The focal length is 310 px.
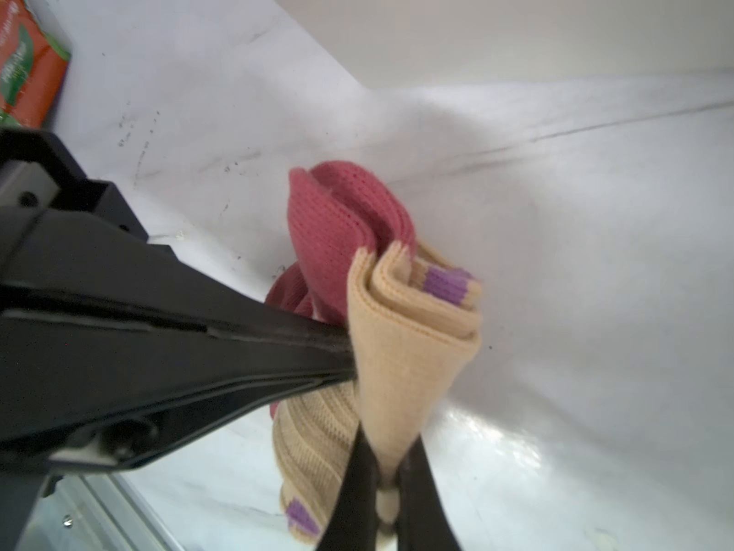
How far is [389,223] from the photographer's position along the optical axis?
0.249 ft

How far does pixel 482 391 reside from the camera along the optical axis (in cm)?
11.9

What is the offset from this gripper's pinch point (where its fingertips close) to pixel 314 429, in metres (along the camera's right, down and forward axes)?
(-0.020, -0.002, 0.002)

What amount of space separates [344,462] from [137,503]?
0.749 ft

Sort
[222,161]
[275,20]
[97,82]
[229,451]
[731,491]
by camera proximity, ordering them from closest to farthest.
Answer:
[731,491]
[275,20]
[222,161]
[229,451]
[97,82]

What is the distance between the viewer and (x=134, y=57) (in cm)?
18.7

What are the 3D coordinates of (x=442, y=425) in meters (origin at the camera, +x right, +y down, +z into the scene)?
(0.031, 0.058, 0.128)

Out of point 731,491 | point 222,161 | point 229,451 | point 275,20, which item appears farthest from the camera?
point 229,451

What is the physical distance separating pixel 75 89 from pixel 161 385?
10.18 inches

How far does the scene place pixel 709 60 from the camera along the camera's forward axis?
0.245ft

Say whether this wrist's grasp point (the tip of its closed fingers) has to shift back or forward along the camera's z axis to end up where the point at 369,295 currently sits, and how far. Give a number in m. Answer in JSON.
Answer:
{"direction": "back", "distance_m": 0.027}

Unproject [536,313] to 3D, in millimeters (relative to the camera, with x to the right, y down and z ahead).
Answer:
(60, 13, 106)

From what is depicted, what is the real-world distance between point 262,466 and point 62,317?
0.139 m

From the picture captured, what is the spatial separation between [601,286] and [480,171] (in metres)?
0.054

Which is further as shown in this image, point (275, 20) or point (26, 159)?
point (275, 20)

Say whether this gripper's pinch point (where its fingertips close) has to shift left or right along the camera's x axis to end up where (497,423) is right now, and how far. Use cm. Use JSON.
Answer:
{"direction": "right", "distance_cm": 4.6}

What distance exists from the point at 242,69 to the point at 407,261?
14.0cm

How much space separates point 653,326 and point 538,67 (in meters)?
0.084

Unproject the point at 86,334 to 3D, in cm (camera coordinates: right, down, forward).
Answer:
(-5.5, 1.1, 6.5)

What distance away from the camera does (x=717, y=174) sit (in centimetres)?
8.1

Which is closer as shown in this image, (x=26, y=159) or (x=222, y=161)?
(x=26, y=159)

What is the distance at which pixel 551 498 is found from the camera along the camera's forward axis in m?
0.112

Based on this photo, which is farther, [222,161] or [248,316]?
[222,161]

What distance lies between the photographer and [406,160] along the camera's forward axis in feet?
0.394

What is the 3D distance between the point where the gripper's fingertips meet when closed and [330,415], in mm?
17

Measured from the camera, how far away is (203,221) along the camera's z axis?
0.174 m

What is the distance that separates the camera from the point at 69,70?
8.58 inches
